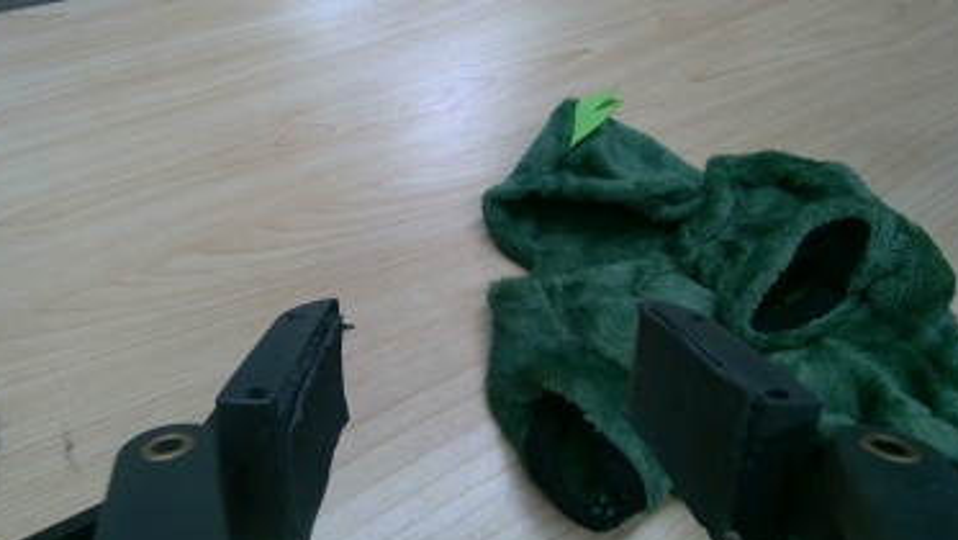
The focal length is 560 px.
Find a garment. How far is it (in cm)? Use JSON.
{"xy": [707, 281], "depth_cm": 22.2}
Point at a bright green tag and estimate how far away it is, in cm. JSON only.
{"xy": [592, 114], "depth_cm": 24.4}
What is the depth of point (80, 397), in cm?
19.7
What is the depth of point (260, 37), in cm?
33.2
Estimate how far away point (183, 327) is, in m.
0.215
